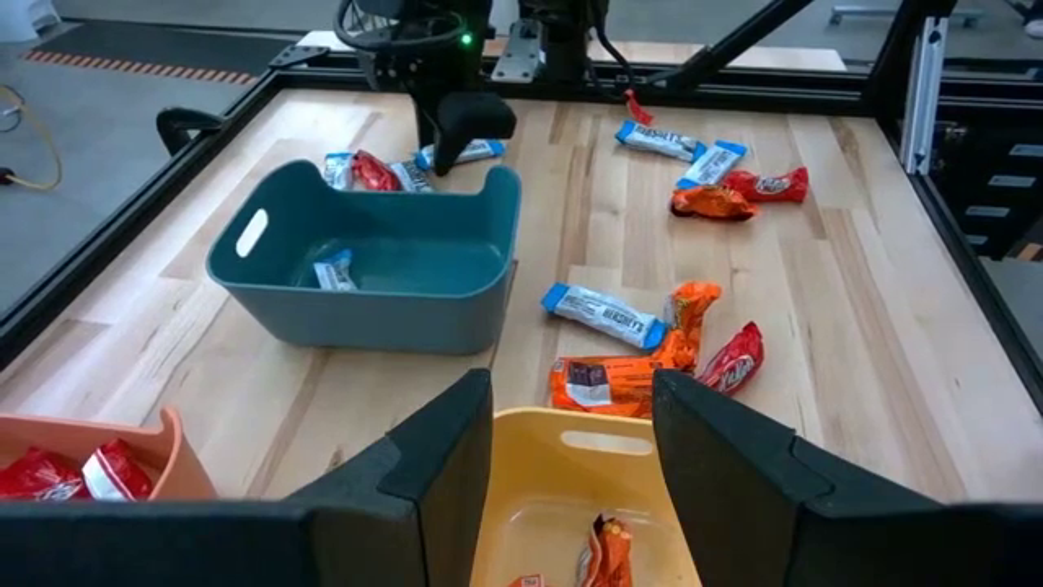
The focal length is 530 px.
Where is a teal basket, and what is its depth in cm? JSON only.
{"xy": [429, 242], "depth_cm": 45.6}
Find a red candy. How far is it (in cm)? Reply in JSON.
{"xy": [784, 188], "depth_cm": 48.3}
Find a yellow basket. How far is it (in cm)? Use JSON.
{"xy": [577, 472], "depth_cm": 28.8}
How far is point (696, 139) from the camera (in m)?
0.57
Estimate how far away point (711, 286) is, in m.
0.39
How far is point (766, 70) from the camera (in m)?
0.63
